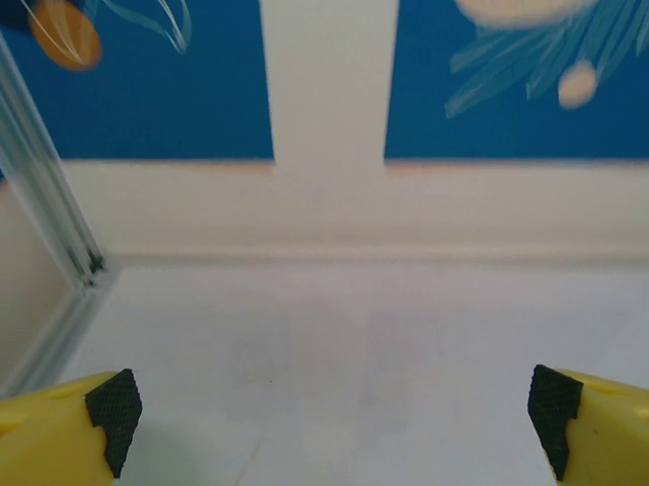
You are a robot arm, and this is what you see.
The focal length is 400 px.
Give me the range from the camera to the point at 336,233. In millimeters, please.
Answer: Approximately 516mm.
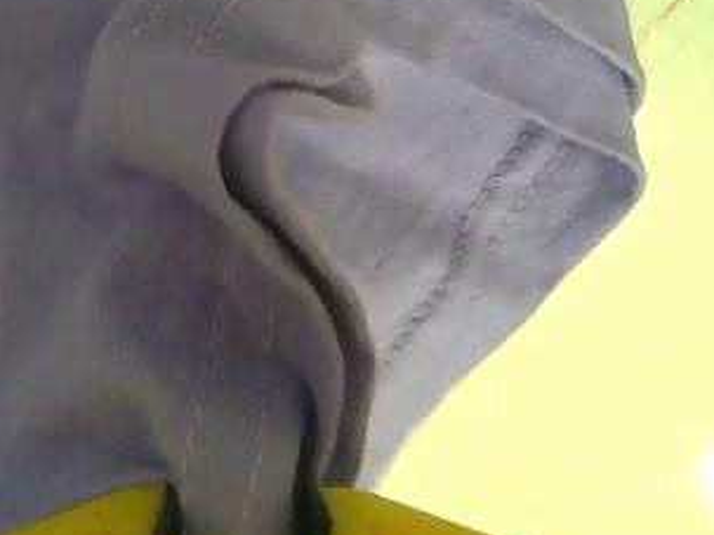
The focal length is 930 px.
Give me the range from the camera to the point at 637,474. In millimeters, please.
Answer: Approximately 204mm.
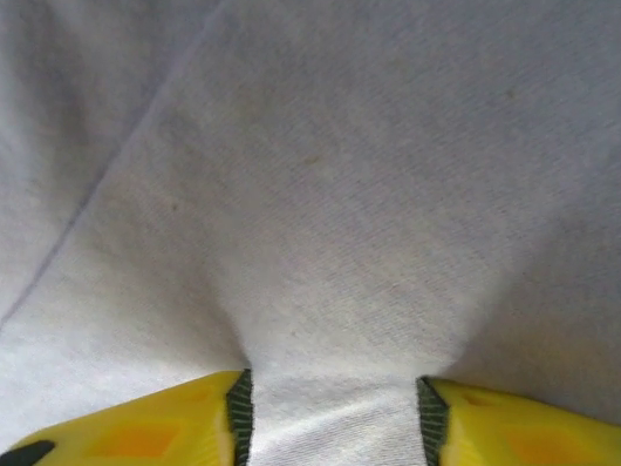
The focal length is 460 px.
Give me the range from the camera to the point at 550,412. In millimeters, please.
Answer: Approximately 71mm.
